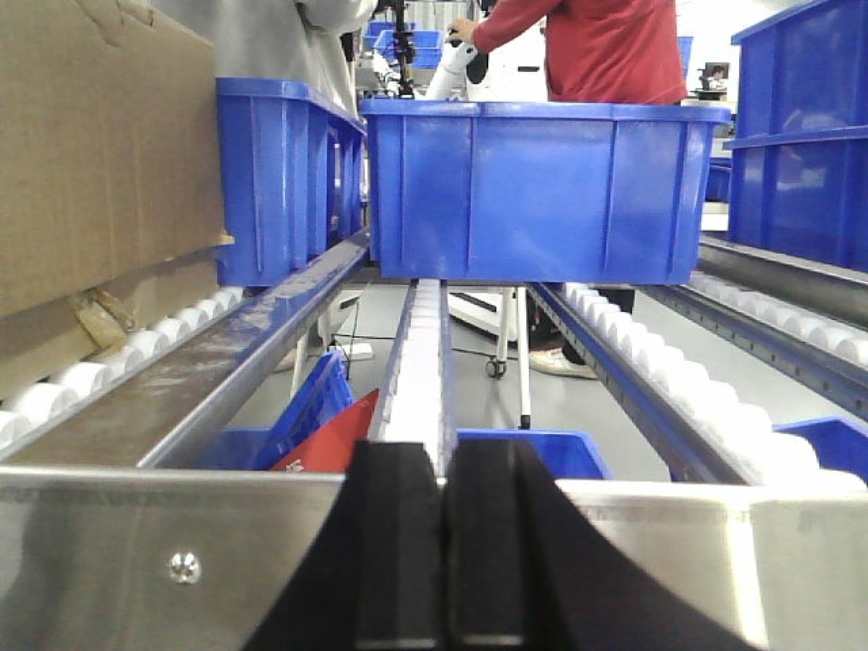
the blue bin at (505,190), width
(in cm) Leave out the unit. 17.6
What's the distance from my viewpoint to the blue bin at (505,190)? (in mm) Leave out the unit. 666
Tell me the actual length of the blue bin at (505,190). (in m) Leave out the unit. 0.334
